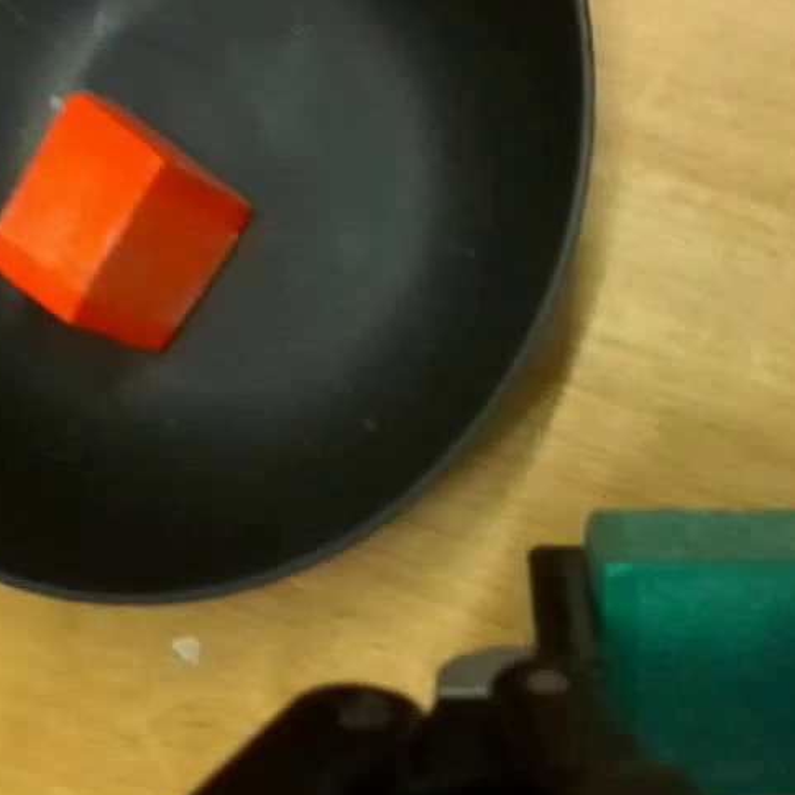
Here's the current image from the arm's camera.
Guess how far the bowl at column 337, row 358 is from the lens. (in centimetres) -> 27cm
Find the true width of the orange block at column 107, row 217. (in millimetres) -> 43mm
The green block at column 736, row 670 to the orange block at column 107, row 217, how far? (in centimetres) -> 16cm
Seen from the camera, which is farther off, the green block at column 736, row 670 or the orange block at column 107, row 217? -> The orange block
